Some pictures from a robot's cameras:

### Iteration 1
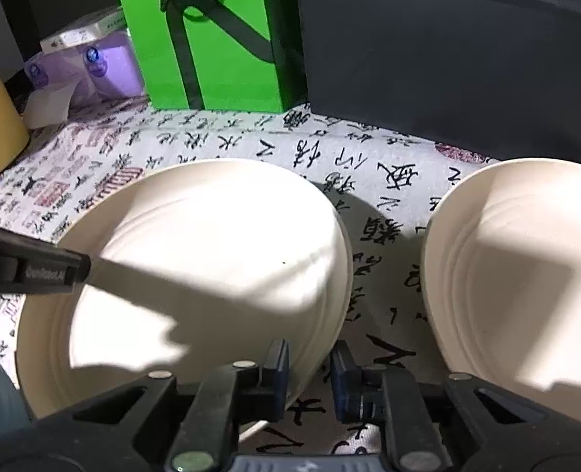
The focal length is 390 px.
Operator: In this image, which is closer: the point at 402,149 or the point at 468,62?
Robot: The point at 468,62
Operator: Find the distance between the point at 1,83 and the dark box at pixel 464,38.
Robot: 0.549 meters
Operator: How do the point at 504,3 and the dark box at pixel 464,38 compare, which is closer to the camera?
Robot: The point at 504,3

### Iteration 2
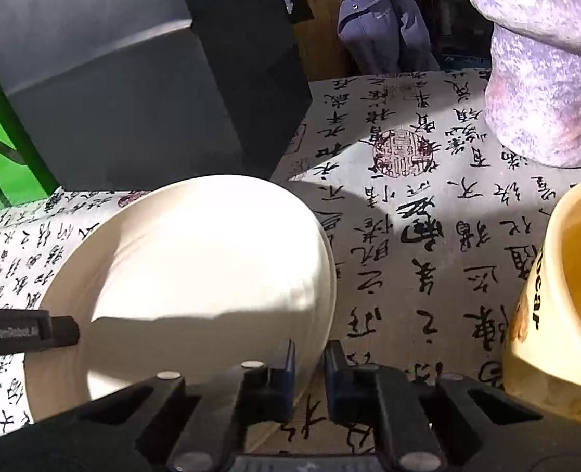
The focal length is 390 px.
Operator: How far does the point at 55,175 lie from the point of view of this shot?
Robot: 0.359 meters
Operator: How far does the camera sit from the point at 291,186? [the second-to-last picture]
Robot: 0.207 meters
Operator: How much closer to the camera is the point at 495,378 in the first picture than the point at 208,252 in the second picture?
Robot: 0.069 meters
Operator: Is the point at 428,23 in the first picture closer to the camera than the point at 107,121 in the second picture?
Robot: Yes
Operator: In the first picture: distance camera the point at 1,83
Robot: 0.392 meters
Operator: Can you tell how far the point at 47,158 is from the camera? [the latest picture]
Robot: 0.342 meters
